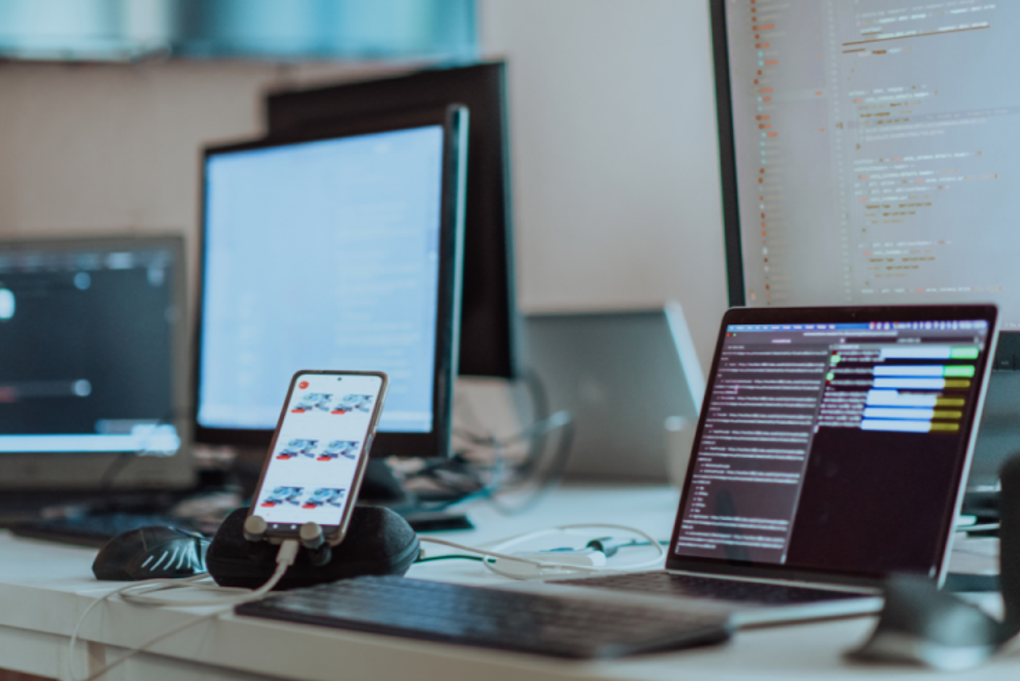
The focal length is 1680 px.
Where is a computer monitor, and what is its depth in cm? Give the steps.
Pixel: (331, 276)
Edge pixels: (265, 445), (392, 124)
Size in the image = √((392 − 265)² + (445 − 124)²) = 345 px
Actual size ≈ 33.1 cm
Distance from the camera = focal length × actual size / size in the image = 1680 × 33.1 / 345 = 161.2 cm
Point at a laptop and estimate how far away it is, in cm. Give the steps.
Pixel: (826, 459)
Edge pixels: (693, 597), (972, 305)
Size in the image = √((972 − 693)² + (597 − 305)²) = 404 px
Actual size ≈ 28.4 cm
Distance from the camera = focal length × actual size / size in the image = 1680 × 28.4 / 404 = 118.1 cm
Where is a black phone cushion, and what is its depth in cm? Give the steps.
Pixel: (344, 561)
Edge pixels: (205, 561), (419, 544)
Size in the image = √((419 − 205)² + (561 − 544)²) = 215 px
Actual size ≈ 15.5 cm
Distance from the camera = focal length × actual size / size in the image = 1680 × 15.5 / 215 = 121.1 cm
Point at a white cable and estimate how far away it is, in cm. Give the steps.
Pixel: (153, 587)
Edge pixels: (67, 653), (297, 554)
Size in the image = √((297 − 67)² + (653 − 554)²) = 250 px
Actual size ≈ 17.7 cm
Distance from the camera = focal length × actual size / size in the image = 1680 × 17.7 / 250 = 118.9 cm
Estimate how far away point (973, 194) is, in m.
1.28
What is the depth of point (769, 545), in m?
1.18
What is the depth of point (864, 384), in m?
1.19
